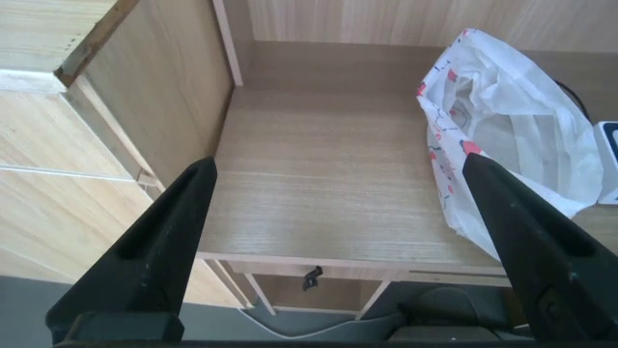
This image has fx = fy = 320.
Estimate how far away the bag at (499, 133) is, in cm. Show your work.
Real size: about 24.0 cm
Edge pixels: (433, 171), (567, 95)
Apparent size = sqrt((567 - 433)^2 + (171 - 95)^2) = 154 px
Distance = focal length * real size / apparent size = 320 * 24.0 / 154 = 49.9 cm
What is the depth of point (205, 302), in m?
0.995
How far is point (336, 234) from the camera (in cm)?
44.1
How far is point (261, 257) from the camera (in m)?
0.428
